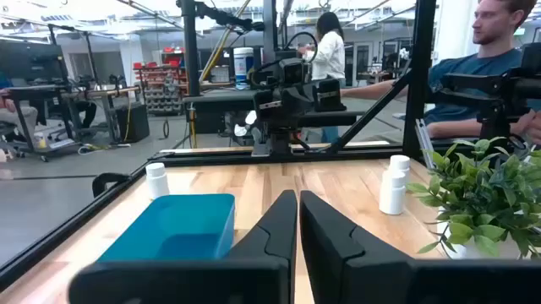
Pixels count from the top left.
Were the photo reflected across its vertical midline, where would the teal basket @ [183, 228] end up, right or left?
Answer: Right
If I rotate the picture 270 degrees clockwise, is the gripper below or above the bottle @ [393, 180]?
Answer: Below
